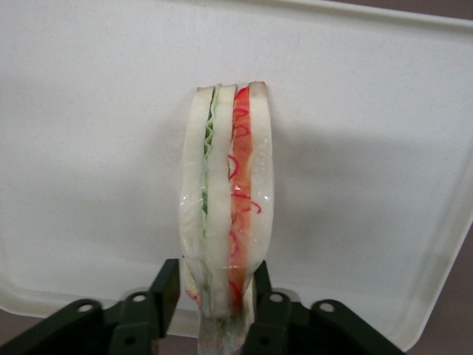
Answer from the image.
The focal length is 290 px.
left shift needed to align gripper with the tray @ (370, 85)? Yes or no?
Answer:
no
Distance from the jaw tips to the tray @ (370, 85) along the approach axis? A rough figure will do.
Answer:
4 cm
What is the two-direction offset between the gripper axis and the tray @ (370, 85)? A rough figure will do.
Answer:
right 10 cm; up 11 cm
